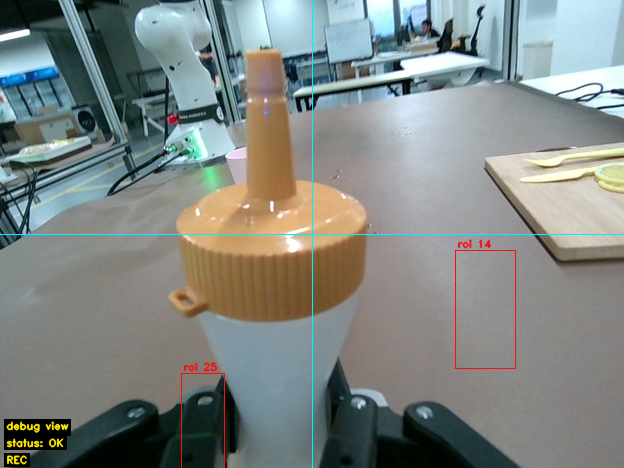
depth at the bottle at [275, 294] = 0.087 m.
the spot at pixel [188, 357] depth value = 0.347 m.
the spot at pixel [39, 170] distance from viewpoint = 1.561 m.
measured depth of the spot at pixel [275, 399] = 0.110 m.
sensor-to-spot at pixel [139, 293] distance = 0.471 m.
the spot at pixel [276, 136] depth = 0.095 m.
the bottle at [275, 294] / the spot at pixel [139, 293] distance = 0.441 m.
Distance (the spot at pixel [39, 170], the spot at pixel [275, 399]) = 1.872 m.
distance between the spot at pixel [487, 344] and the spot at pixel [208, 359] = 0.239 m.
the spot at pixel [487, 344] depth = 0.301 m.
